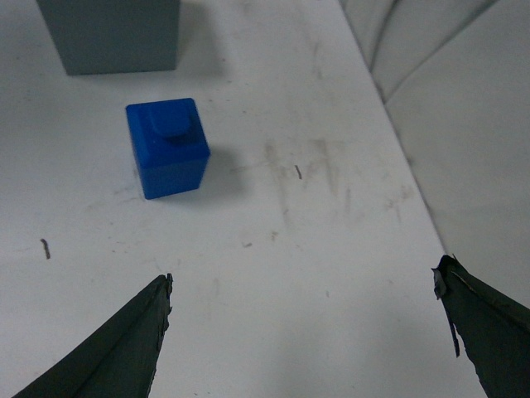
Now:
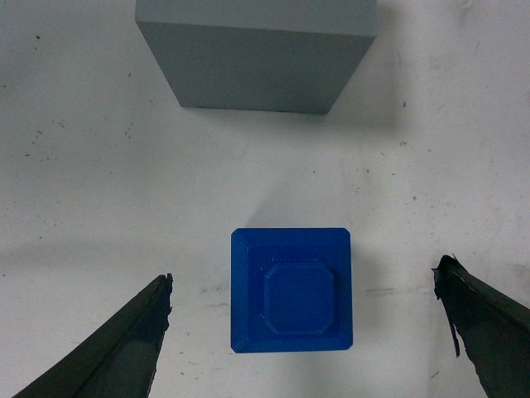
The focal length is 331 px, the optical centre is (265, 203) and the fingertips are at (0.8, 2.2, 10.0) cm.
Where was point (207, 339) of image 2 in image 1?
[127, 224]
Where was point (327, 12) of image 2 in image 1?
out of view
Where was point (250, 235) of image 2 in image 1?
[136, 107]
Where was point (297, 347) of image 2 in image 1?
[176, 158]
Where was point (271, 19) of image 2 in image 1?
out of view
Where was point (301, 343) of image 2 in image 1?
[179, 152]
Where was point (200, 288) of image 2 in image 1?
[113, 191]
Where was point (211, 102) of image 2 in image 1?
[91, 68]
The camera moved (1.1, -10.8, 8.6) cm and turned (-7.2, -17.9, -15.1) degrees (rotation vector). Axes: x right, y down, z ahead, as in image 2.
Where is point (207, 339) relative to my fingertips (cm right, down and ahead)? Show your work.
In image 1: (127, 224)
Lens distortion: small
Corrected for the turn = (127, 224) rotated by (7.2, 17.9, 15.1) degrees = (241, 161)
Disparity in y = 161 - 339 = -178 px
Pixels from centre = 161 - 203 = -42 px
Depth = (focal length * move down - pixels from centre * move ahead) / disparity = (331 * (-10.8) - (-42) * 8.6) / (-178) = (-3574.8 - (-361.2)) / (-178) = -3213.6 / (-178) = 18.1 cm
Right of the camera = (x - centre x) * depth / focal length = (207 - 265) * 18.1 / 331 = -3.2 cm
Down from the camera = (y - centre y) * depth / focal length = (339 - 203) * 18.1 / 331 = 7.4 cm
From the fingertips = (right, down, depth) - fingertips = (-3.2, 7.4, 18.1) - (0.8, 2.2, 10.0) = (-4.0, 5.2, 8.1) cm
Is that point where the fingertips would close? no
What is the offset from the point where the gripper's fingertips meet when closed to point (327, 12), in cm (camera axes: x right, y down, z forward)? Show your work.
In image 1: out of view, so can't triangulate
Depth: about 12.1 cm
Right of the camera = (x - centre x) * depth / focal length = (327 - 265) * 12.1 / 331 = 2.3 cm
Down from the camera = (y - centre y) * depth / focal length = (12 - 203) * 12.1 / 331 = -7.0 cm
From the fingertips = (right, down, depth) - fingertips = (2.3, -7.0, 12.1) - (0.8, 2.2, 10.0) = (1.5, -9.2, 2.1) cm
Is that point where the fingertips would close? no
